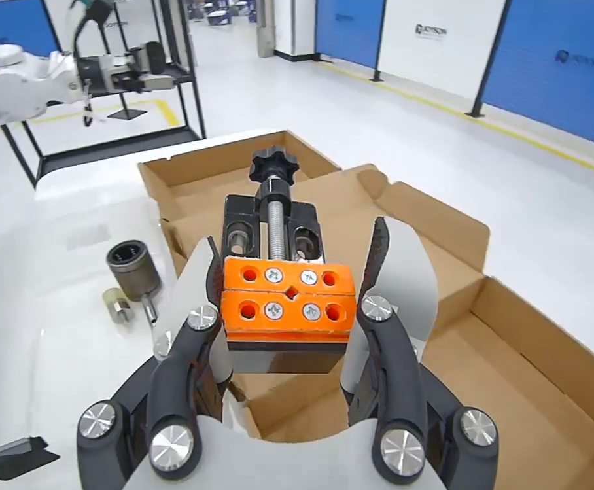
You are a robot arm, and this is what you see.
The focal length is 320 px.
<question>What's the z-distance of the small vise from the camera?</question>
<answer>About 113 millimeters.</answer>
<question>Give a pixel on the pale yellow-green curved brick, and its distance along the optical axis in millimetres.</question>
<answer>Can't see any pale yellow-green curved brick.</answer>
